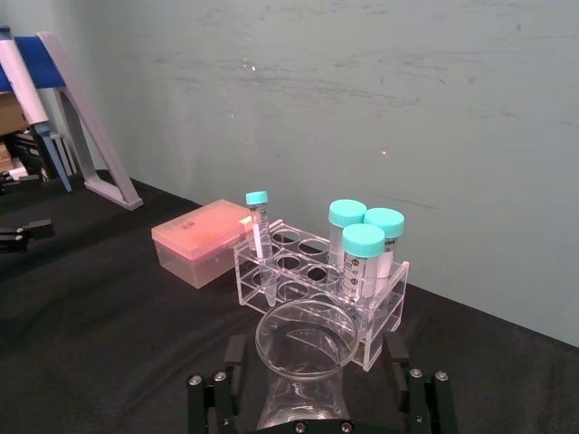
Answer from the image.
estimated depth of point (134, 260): 19 inches
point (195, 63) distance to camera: 36 inches
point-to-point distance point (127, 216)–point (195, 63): 20 inches
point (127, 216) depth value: 23 inches
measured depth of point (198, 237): 17 inches
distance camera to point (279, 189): 35 inches
